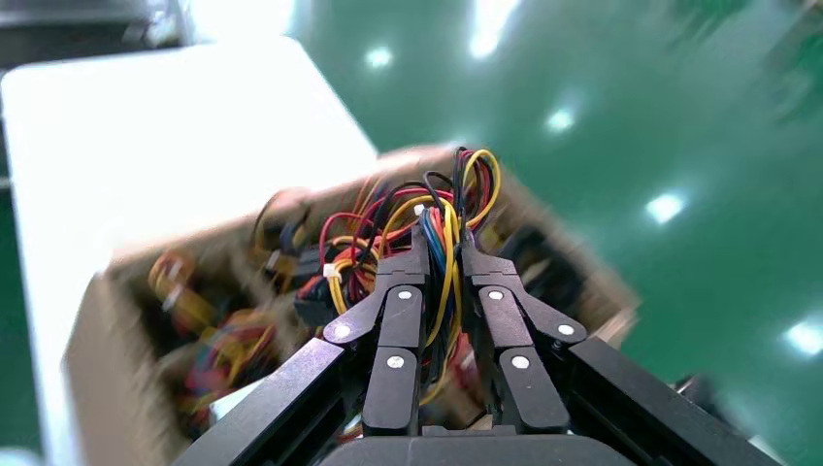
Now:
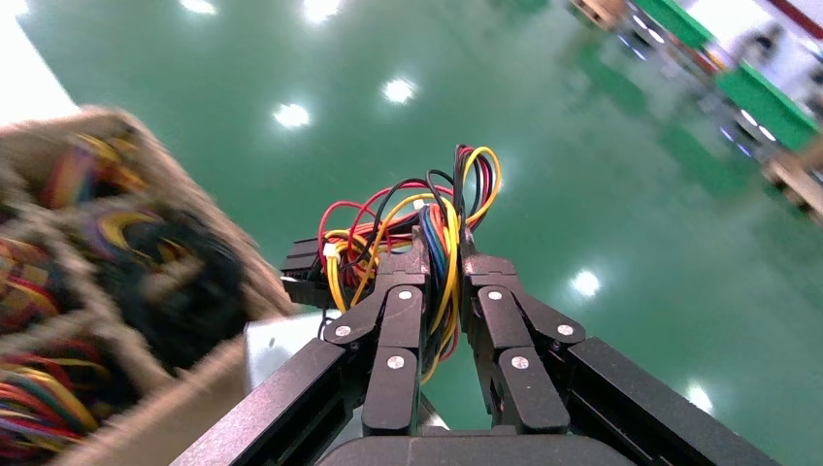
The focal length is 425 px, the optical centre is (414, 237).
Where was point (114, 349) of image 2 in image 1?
hidden
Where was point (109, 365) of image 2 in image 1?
hidden
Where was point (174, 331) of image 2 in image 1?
hidden
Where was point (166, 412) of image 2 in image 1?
hidden
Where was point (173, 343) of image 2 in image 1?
hidden
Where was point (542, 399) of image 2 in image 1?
on the gripper
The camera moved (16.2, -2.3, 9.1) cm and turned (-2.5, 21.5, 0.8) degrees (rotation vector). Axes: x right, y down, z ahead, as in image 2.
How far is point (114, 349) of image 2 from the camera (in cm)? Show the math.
Same point in image 1: hidden, so can't triangulate
Estimated depth ~ 31.2 cm
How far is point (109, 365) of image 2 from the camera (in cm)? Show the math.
Same point in image 1: hidden, so can't triangulate
Estimated depth ~ 31.5 cm
